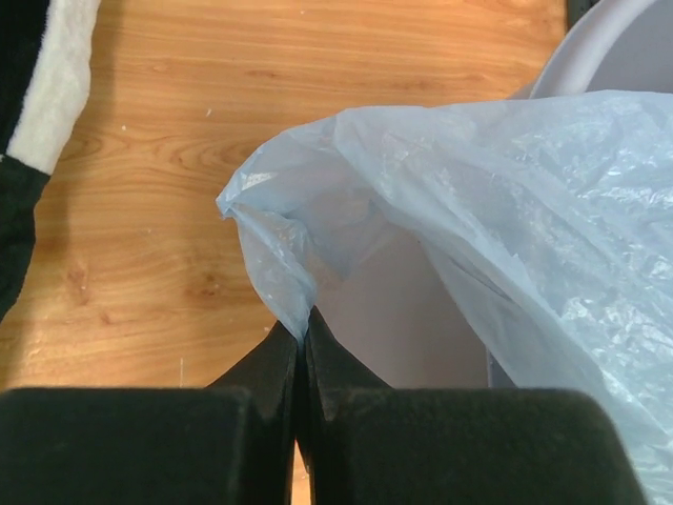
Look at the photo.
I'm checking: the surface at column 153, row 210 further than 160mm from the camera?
yes

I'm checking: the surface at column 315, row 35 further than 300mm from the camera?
yes

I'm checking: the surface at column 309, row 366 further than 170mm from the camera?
no

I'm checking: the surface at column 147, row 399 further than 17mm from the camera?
yes

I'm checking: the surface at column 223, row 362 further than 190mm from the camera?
yes

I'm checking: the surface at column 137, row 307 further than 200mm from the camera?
yes

